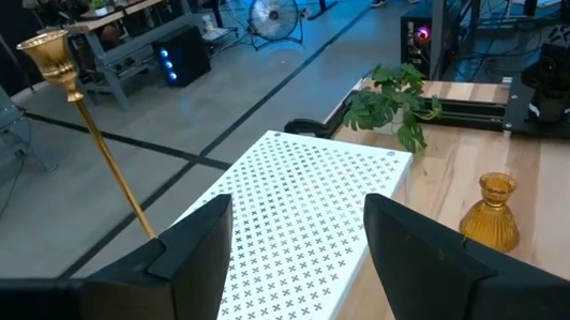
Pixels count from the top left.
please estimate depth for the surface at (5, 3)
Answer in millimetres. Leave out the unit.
3457
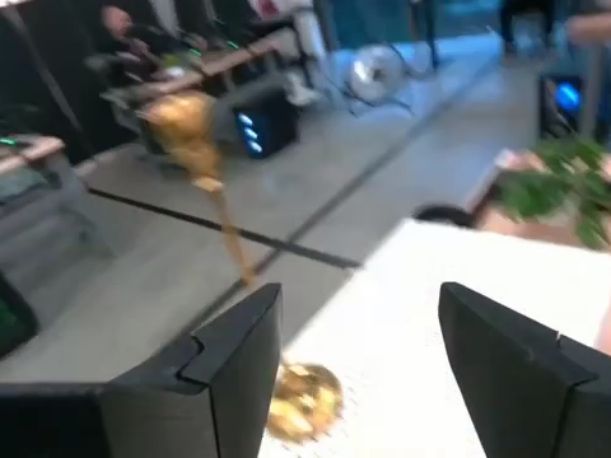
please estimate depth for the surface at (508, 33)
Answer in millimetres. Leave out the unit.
3817
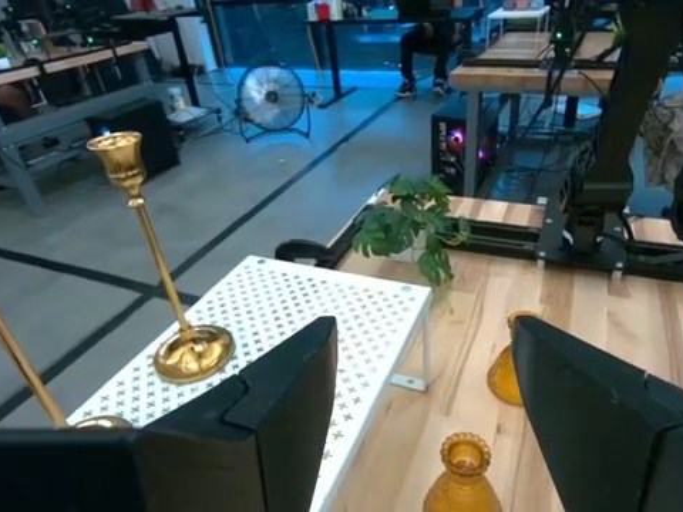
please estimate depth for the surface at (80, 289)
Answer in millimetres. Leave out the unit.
2403
